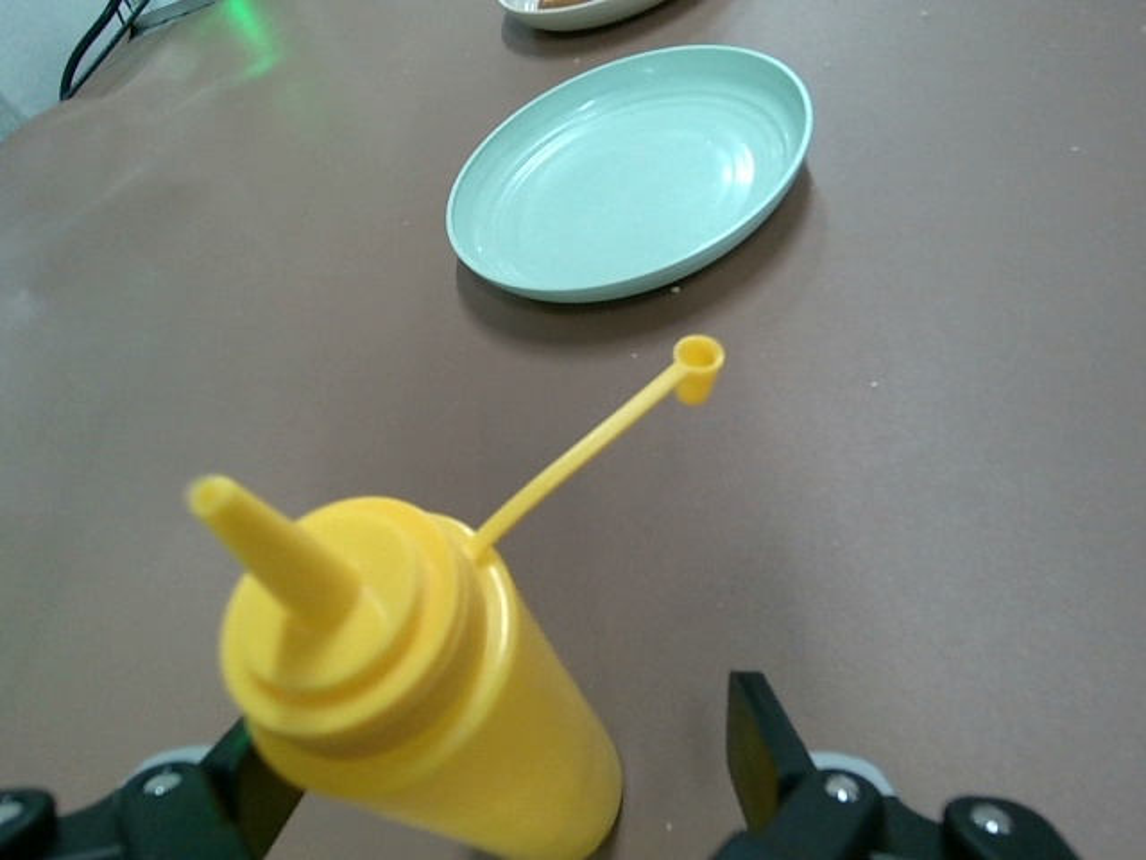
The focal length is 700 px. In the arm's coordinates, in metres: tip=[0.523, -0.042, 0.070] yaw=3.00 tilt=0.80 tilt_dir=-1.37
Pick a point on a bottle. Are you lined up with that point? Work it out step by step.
Bottle: pixel (421, 690)
Spot straight below the gripper: (531, 685)
Gap right in the picture ≈ 0.014 m, after correcting for the viewing angle (in raw pixels, the point is left of the landing spot)
Gap up in the picture ≈ -0.022 m
Picture right, in the arm's axes = (cos(yaw), sin(yaw)) = (cos(3.00), sin(3.00)) = (-0.990, 0.141)
Picture up, in the arm's axes = (-sin(yaw), cos(yaw)) = (-0.141, -0.990)
Move = gap right * picture right + gap up * picture up = 0.014 * (-0.990, 0.141) + (-0.022) * (-0.141, -0.990) = (-0.011, 0.024) m
Goal = tip + move = (0.523, -0.042) + (-0.011, 0.024) = (0.512, -0.018) m
Length of the move = sqrt((-0.011)^2 + 0.024^2) = 0.026 m
Lined up (within 0.02 m)? 0.026 >= 0.02, so no
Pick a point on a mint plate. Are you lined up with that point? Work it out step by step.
Mint plate: pixel (636, 171)
Spot straight below the gripper: (531, 685)
Gap right in the picture ≈ 0.027 m
Gap up in the picture ≈ 0.297 m
Picture right, in the arm's axes = (cos(yaw), sin(yaw)) = (cos(3.00), sin(3.00)) = (-0.990, 0.141)
Picture up, in the arm's axes = (-sin(yaw), cos(yaw)) = (-0.141, -0.990)
Move = gap right * picture right + gap up * picture up = 0.027 * (-0.990, 0.141) + 0.297 * (-0.141, -0.990) = (-0.069, -0.290) m
Goal = tip + move = (0.523, -0.042) + (-0.069, -0.290) = (0.454, -0.332) m
Length of the move = sqrt((-0.069)^2 + (-0.290)^2) = 0.298 m
Lined up (within 0.02 m)? 0.298 >= 0.02, so no
